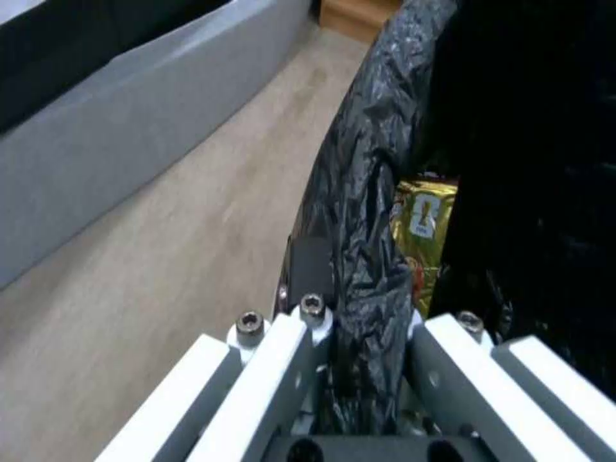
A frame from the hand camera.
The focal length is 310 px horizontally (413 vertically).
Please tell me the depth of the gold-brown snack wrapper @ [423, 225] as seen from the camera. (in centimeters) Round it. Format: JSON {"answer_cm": 24}
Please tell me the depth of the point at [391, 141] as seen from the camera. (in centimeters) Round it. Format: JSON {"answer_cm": 11}
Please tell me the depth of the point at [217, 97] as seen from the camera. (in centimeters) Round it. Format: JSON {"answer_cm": 68}
